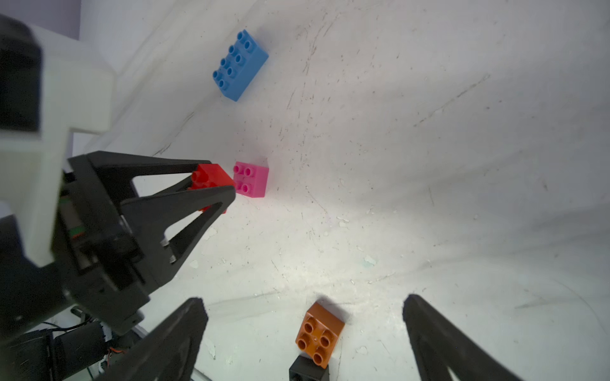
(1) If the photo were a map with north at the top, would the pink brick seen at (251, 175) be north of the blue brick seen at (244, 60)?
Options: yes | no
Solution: no
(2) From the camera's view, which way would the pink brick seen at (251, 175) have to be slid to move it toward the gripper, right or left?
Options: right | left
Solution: right
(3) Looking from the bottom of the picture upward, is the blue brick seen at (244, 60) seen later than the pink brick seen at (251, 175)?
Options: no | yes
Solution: yes
